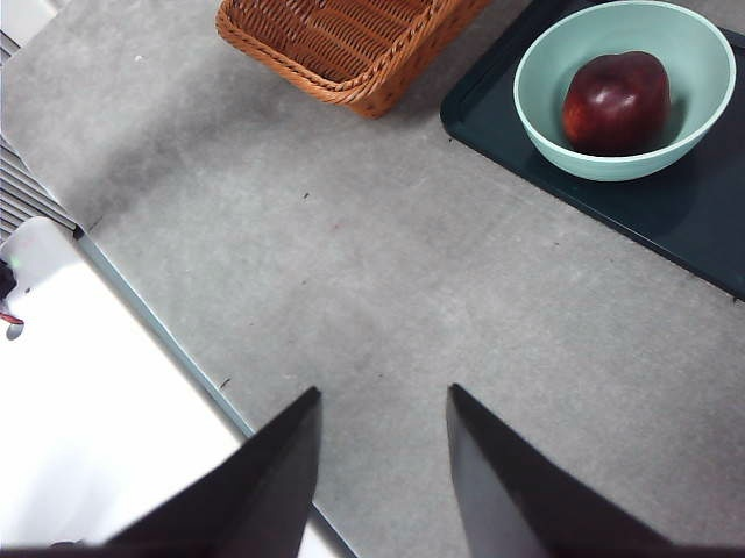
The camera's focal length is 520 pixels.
**Is the teal bowl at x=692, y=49 right of the gripper or left of it?**
right

**Tell me the sideways offset of the dark tray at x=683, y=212 relative to the end effector. [mm] No need to be exact. Leave out the unit. Count right as positive.**
185

**vertical gripper-frame offset to the teal bowl (mm)? No need to be exact. Leave out the unit. Count down as positive.**
-86

**What's the along-axis gap between the gripper tips and the teal bowl (mm)? No need to be exact. Leave out the unit.**
248

**If we only count the gripper's forward direction, how far is the dark tray from the fingertips (mm)? No need to be exact. Leave out the unit.**
213

